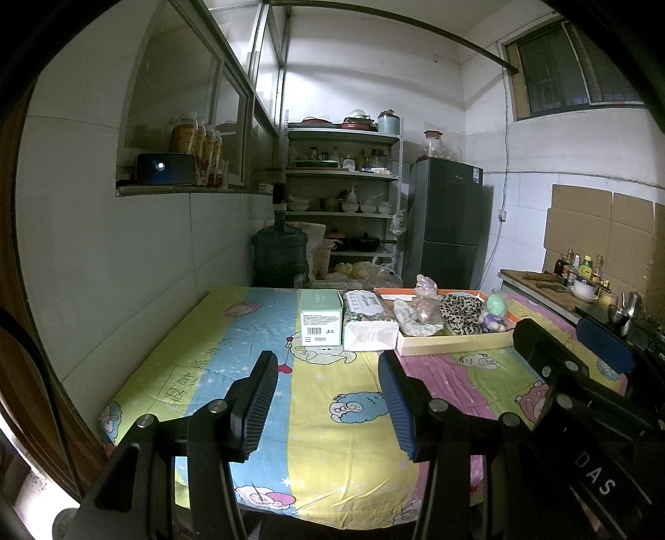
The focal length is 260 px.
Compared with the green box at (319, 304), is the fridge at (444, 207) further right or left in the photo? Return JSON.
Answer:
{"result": "right"}
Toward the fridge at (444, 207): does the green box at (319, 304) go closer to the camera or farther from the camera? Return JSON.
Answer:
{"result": "farther"}
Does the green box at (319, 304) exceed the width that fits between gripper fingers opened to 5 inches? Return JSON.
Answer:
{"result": false}
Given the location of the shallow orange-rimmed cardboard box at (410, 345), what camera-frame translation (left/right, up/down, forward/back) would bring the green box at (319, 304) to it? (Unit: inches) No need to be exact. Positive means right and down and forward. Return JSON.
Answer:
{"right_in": 5, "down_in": 2, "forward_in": -1}
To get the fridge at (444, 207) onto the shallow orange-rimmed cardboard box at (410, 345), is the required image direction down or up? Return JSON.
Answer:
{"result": "down"}
